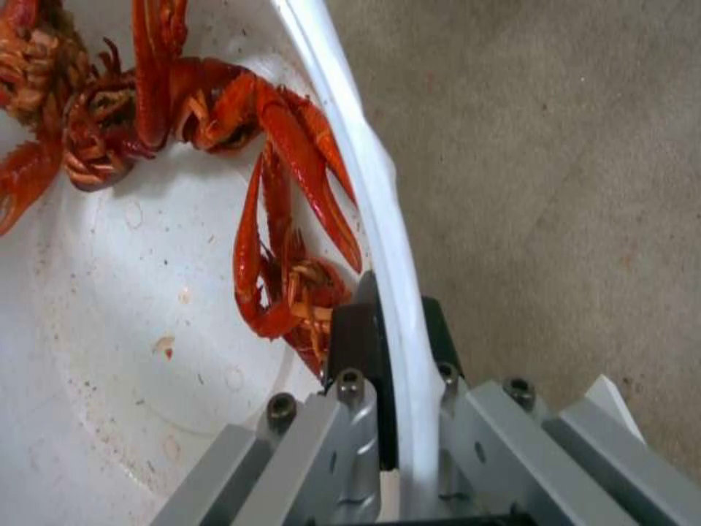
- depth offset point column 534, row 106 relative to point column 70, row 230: 394 mm
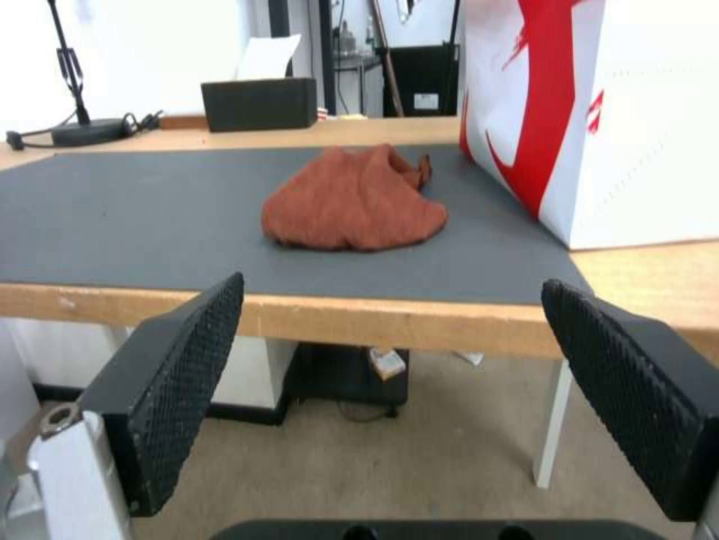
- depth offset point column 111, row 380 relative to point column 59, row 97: -924 mm
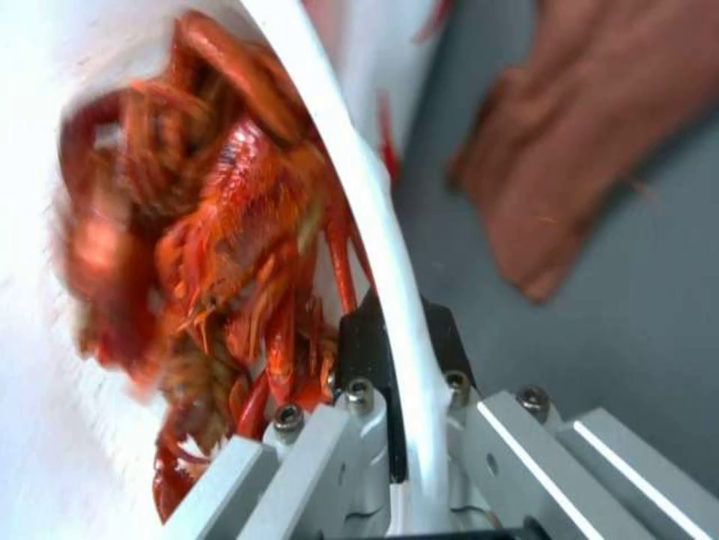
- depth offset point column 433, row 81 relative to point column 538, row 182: 120 mm
